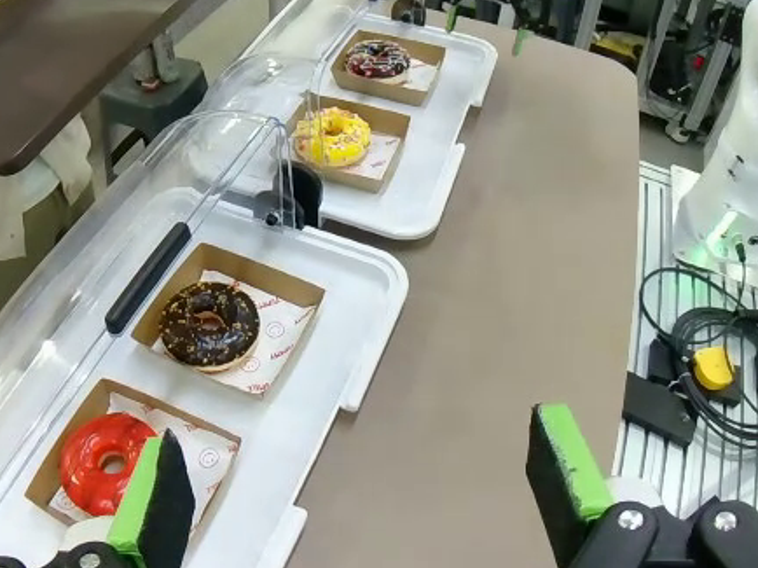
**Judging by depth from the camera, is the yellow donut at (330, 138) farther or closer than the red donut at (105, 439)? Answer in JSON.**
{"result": "farther"}

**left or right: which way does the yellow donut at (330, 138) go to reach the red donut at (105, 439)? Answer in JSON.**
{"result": "left"}

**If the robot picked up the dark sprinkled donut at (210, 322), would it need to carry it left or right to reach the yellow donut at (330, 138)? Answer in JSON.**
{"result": "right"}

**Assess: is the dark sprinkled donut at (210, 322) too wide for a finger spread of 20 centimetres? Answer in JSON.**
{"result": false}

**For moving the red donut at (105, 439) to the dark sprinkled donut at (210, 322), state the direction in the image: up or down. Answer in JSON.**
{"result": "up"}

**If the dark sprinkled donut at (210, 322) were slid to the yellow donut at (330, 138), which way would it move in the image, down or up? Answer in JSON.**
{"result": "up"}

